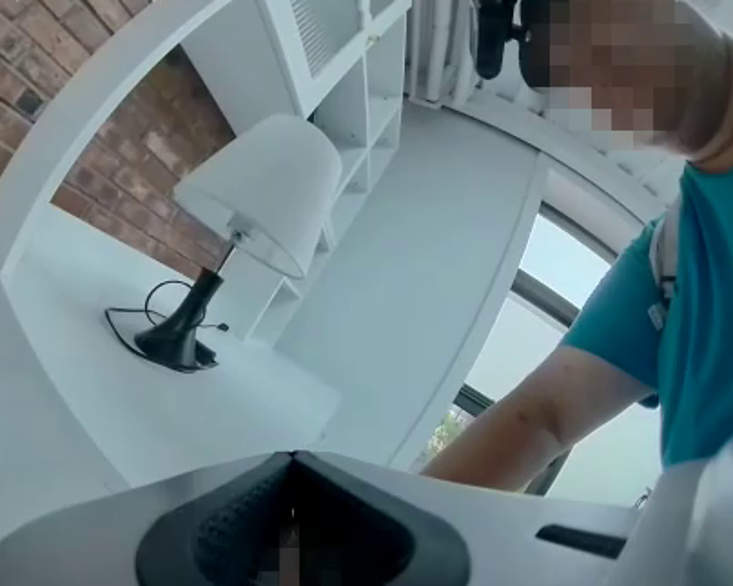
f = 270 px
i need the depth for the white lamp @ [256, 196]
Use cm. The white lamp @ [256, 196] sits about 27.0 cm away.
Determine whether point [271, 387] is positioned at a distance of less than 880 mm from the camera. yes
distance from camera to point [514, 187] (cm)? About 169.5 cm from the camera.
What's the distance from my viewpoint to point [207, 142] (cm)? It's roughly 65.8 cm from the lens.
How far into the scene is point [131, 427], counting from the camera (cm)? It's 14.0 cm away.
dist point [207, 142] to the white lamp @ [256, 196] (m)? Roughly 0.610 m.
